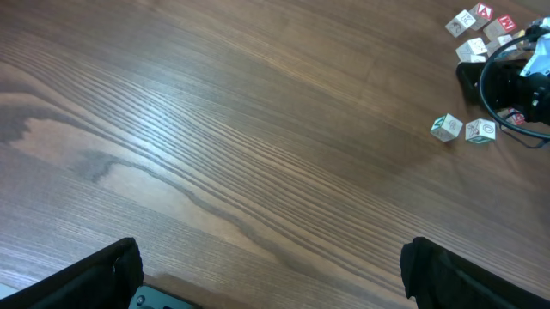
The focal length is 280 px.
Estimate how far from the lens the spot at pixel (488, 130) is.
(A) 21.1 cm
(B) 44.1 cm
(B)
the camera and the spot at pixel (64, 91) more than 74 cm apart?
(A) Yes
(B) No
(B)
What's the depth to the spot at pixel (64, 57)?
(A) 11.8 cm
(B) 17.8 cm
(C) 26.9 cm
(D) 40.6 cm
(D)
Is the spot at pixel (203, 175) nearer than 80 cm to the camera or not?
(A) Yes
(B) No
(A)
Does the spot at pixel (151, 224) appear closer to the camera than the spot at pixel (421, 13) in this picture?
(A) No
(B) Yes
(B)
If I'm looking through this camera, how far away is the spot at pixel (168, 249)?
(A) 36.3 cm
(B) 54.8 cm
(A)
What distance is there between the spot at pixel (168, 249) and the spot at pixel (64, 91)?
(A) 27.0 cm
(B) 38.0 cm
(A)
